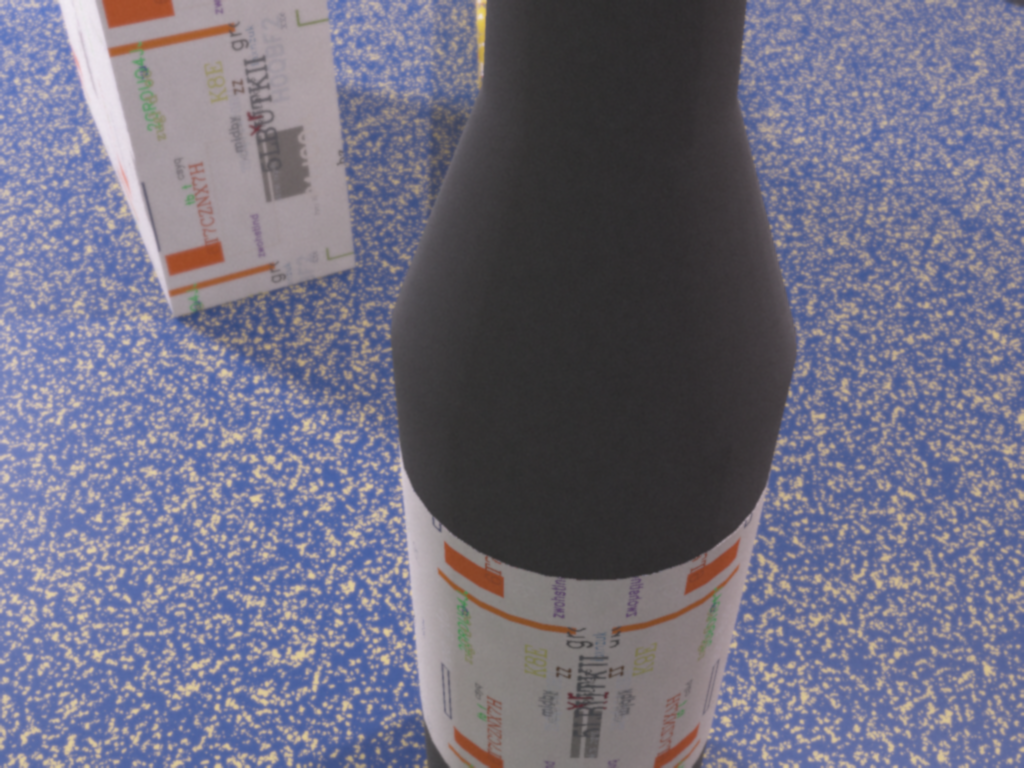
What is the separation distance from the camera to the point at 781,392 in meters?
0.17

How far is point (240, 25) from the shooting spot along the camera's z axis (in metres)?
0.33

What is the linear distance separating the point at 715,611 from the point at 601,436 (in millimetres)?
53

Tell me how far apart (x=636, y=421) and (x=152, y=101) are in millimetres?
232

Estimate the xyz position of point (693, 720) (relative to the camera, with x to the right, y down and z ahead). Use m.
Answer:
(0.033, 0.061, 0.217)

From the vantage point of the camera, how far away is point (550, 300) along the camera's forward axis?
0.488ft

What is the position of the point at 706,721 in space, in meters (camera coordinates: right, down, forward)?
(0.036, 0.063, 0.226)

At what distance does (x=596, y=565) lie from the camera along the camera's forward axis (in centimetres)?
17.1

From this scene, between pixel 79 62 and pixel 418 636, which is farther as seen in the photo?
pixel 79 62

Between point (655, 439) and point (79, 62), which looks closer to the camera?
point (655, 439)

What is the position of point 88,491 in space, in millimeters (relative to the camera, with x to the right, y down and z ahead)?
(-118, 30, 336)

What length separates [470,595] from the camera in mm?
186

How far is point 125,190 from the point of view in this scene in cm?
42.5

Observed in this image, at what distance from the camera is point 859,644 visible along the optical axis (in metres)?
0.30

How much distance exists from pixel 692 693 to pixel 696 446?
67mm

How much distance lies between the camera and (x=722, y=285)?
0.15 metres

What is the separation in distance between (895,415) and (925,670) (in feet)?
0.29

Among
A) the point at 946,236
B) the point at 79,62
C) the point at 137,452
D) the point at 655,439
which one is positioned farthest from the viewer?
the point at 79,62

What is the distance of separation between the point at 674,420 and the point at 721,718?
0.15 metres

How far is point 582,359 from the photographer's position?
15.1 centimetres

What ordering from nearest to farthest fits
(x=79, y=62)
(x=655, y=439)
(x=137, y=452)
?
(x=655, y=439)
(x=137, y=452)
(x=79, y=62)

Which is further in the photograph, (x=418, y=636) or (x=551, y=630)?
(x=418, y=636)

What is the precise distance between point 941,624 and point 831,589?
2.8 cm
